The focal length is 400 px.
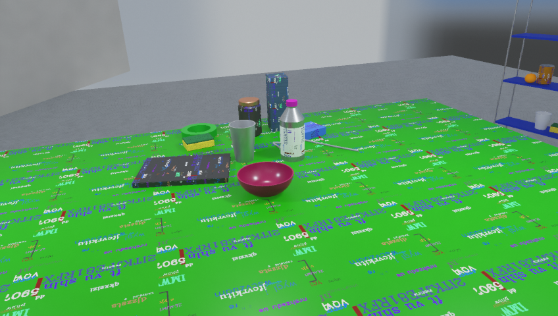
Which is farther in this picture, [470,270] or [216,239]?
[216,239]

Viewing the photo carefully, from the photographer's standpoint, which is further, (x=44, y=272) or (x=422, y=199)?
(x=422, y=199)

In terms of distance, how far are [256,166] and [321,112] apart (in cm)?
60.6

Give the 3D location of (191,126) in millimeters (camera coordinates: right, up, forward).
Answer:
(-293, 105, 1340)

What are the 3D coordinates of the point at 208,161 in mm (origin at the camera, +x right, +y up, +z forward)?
(-191, -10, 1088)

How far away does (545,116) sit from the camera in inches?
93.82

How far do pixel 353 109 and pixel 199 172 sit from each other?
0.752m

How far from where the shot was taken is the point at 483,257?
2.287 ft

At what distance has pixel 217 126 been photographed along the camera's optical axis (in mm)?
1404

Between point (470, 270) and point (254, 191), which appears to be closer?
point (470, 270)

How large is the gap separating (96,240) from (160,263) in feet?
0.544

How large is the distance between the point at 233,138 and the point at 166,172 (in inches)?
7.76

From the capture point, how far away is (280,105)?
130.4 cm

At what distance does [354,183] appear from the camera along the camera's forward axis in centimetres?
97.3

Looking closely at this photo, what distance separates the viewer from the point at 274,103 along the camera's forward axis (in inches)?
51.10

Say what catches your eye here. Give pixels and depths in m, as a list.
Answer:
- cup (243, 139): 1.071 m
- book (183, 170): 1.038 m
- bowl (265, 178): 0.986 m
- box (276, 99): 1.293 m

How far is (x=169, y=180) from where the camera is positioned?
3.249 ft

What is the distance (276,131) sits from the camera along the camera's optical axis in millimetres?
1334
